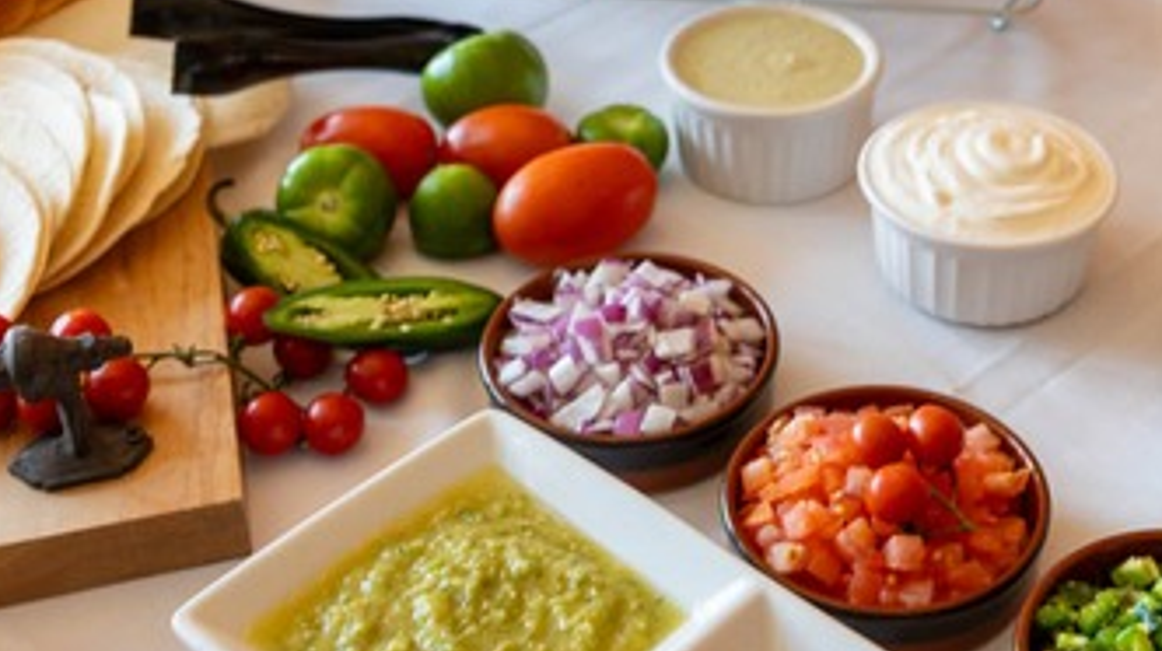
Let's figure out how wide the diced tomato in bowl at (890, 512) is. Tell me briefly.
Best guess: 4.2 inches.

What is the direct line distance between the diced tomato in bowl at (890, 512) and the black serving tong at (274, 40)? Tell me briefly.
I get 14.9 inches.

